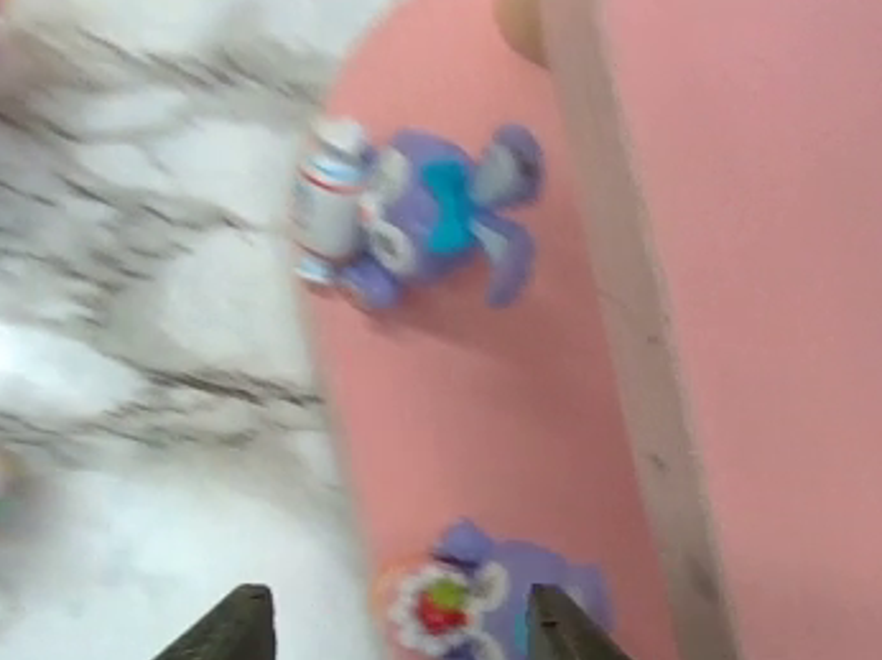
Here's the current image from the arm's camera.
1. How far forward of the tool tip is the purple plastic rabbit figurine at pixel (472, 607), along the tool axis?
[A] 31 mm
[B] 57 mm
[B]
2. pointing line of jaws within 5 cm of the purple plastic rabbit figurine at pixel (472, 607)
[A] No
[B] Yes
[A]
